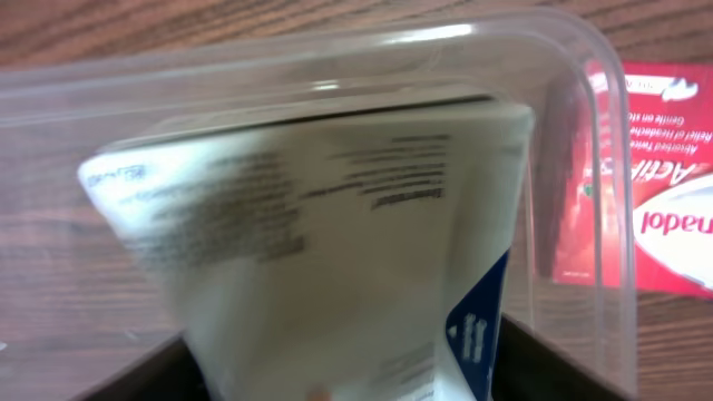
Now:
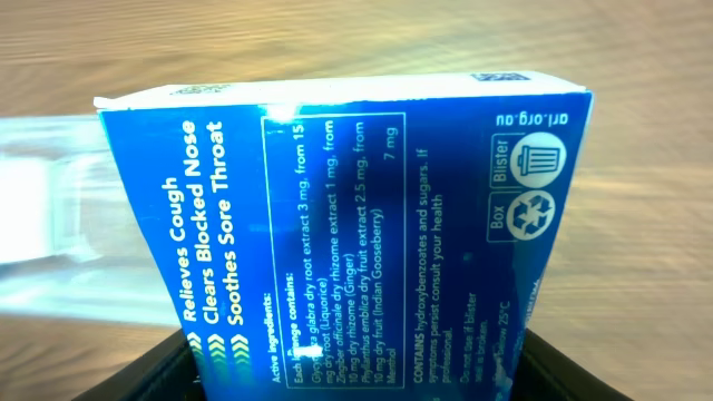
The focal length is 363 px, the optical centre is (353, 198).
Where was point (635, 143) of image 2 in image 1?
out of view
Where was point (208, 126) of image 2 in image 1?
moved
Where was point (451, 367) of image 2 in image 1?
moved
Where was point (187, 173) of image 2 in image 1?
moved
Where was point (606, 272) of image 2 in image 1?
out of view
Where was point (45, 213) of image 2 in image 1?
out of view
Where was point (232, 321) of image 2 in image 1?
moved
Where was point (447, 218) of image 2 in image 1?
moved
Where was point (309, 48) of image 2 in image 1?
out of view
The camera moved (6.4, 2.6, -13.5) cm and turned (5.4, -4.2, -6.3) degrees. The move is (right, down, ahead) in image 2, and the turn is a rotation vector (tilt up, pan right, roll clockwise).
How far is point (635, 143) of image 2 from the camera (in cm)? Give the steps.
Same point in image 1: out of view, so can't triangulate
Depth by eye ≈ 26.5 cm
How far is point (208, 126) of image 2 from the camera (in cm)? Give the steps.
Same point in image 1: it moved, so can't triangulate
Depth by eye ≈ 5.7 cm
